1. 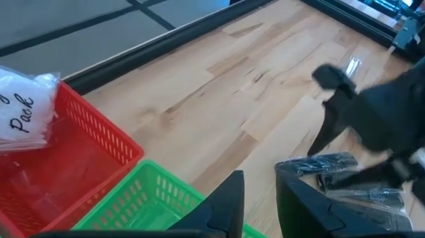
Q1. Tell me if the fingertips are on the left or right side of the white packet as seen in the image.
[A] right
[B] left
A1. [A] right

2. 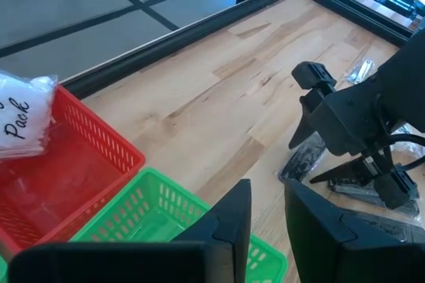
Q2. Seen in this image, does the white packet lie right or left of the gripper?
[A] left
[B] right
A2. [A] left

